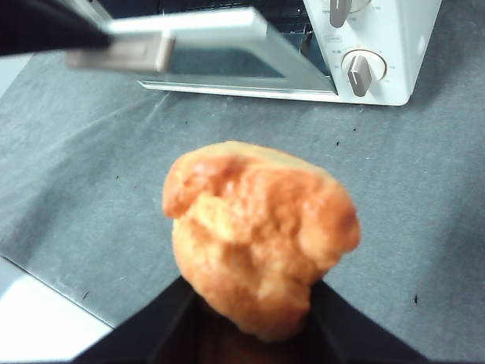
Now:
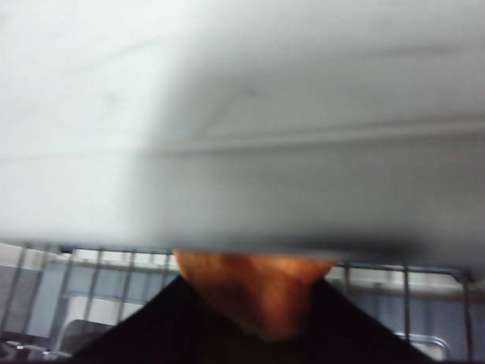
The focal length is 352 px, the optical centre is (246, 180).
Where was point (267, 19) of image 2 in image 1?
out of view
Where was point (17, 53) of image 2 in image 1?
out of view
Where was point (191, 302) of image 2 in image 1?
on the gripper
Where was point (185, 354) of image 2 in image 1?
on the gripper
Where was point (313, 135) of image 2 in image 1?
out of view
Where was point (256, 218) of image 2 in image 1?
out of view
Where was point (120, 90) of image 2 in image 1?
out of view
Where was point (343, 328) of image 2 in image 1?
on the gripper
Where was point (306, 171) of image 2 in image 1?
out of view
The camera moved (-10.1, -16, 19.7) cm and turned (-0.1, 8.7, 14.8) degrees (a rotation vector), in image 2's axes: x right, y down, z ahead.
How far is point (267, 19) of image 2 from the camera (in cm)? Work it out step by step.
Same point in image 1: out of view, so can't triangulate
Estimated depth ≈ 5.4 cm
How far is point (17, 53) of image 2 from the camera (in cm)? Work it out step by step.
Same point in image 1: out of view, so can't triangulate
Estimated depth ≈ 6.7 cm
